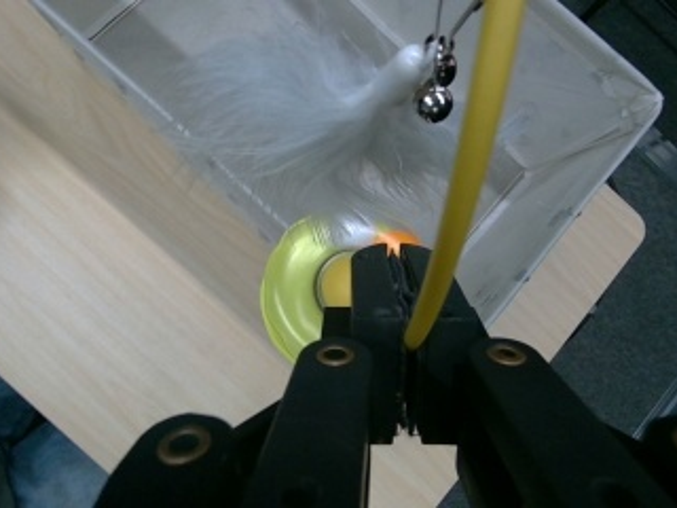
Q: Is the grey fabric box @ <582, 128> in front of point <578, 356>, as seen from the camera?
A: Yep
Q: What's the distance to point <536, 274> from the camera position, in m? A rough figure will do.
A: 0.52 m
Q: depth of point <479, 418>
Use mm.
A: 71 mm
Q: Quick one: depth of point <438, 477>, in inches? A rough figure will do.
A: 19 in
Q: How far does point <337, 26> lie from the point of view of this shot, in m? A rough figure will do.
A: 0.53 m
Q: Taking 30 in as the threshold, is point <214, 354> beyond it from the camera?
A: Nope
